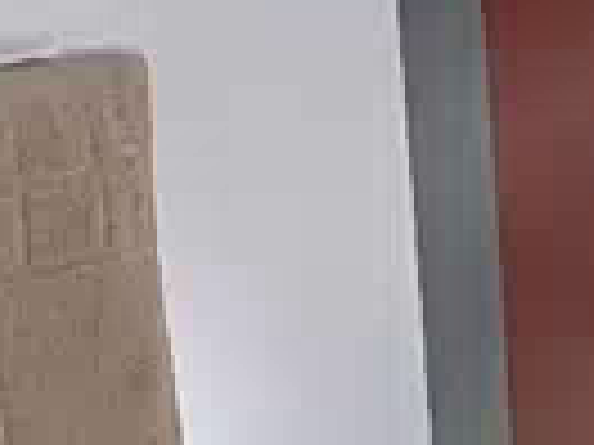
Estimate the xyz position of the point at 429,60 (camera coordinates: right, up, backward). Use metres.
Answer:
(0.266, 0.331, -1.979)

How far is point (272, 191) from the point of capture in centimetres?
44.0

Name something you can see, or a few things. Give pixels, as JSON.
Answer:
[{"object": "towel", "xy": [60, 294]}]

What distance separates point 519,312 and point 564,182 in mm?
378

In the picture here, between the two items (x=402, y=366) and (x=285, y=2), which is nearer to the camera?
(x=285, y=2)

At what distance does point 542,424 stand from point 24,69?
7.777ft

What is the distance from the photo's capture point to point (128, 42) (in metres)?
0.374

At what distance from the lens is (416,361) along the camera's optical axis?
0.533 meters

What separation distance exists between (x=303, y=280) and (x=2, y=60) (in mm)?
185

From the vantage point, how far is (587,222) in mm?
2638

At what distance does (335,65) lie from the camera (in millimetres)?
461

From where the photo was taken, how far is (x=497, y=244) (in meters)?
2.264

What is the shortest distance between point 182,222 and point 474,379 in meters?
1.919

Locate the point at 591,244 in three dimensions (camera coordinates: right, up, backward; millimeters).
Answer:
(790, -56, -2683)

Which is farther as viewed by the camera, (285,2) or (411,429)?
(411,429)

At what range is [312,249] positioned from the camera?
462 mm

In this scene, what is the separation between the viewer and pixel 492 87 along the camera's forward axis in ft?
7.200
